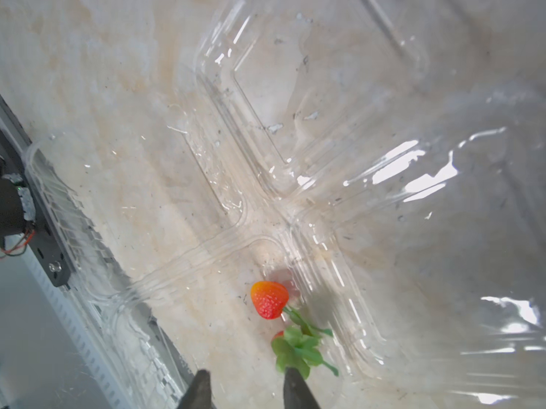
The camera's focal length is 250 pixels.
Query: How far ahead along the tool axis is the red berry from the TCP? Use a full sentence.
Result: The forward distance from the fingertips along the tool axis to the red berry is 0.052 m.
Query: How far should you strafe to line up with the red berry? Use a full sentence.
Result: The arm's lateral step to align the jaws with the red berry is 0.011 m to the right.
